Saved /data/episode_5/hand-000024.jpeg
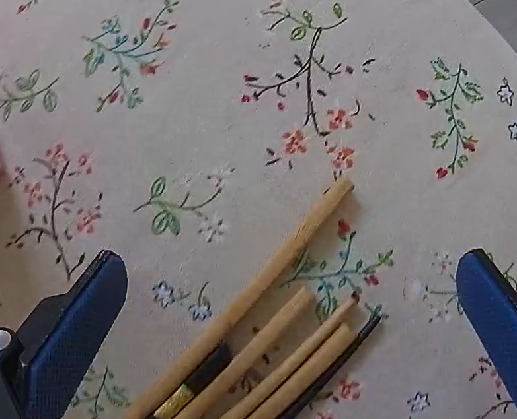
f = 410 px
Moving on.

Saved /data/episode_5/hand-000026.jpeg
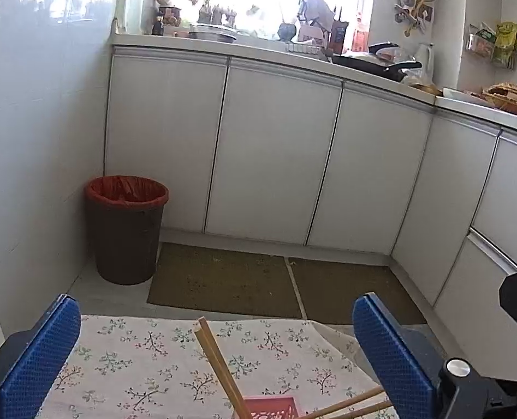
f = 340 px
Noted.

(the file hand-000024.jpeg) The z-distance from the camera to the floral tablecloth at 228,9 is 165 mm.
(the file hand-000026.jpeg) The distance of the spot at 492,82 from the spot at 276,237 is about 1377 mm.
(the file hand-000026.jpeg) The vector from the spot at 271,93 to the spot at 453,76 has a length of 1009 mm.
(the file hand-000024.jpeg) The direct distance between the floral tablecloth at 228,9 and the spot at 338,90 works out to 61 mm.
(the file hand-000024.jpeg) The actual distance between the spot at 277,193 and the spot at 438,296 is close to 79 mm.
